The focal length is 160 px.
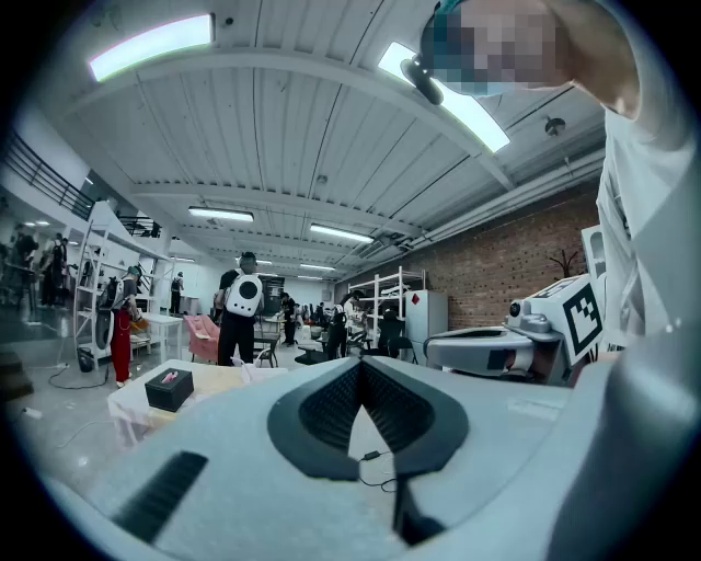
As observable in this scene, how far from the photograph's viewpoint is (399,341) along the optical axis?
241.4cm

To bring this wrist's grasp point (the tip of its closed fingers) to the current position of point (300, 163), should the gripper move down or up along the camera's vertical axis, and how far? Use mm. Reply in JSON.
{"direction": "up", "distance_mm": 1514}

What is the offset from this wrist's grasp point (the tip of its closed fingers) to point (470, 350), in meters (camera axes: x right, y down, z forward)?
(0.100, 0.015, 0.018)

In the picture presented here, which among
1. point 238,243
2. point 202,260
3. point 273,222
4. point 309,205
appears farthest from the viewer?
point 202,260

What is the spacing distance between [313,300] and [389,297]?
3272 mm

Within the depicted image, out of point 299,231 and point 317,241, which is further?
point 317,241

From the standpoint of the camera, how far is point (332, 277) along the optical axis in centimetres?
584.5

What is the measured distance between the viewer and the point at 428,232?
2839 millimetres

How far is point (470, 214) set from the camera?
2.074 meters

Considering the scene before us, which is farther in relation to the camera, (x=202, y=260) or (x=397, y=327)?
(x=202, y=260)

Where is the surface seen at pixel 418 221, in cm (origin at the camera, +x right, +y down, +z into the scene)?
(133.0, -112.7, 315.1)

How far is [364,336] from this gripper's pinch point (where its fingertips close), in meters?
3.793

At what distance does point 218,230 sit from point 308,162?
358.2 cm

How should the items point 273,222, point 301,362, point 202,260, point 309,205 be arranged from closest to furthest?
point 301,362
point 309,205
point 273,222
point 202,260

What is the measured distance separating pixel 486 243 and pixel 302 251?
4604 mm

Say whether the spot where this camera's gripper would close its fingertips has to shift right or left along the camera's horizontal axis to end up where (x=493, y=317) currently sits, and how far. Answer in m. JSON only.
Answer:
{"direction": "right", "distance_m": 2.021}

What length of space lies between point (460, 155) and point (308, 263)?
4.811 meters

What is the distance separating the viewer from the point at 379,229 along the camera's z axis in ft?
11.868

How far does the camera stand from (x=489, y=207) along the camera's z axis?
5.911 feet

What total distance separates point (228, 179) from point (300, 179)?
116.3 cm

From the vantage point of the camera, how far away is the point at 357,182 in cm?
219.4

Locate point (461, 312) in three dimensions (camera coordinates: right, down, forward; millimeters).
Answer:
(1809, 602, 2454)

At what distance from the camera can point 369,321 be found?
15.001 feet

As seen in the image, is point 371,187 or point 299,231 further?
point 299,231

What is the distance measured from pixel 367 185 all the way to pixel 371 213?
2.439 ft

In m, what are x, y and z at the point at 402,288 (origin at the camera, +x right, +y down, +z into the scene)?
(0.939, 0.225, 3.099)

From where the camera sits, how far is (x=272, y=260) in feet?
16.717
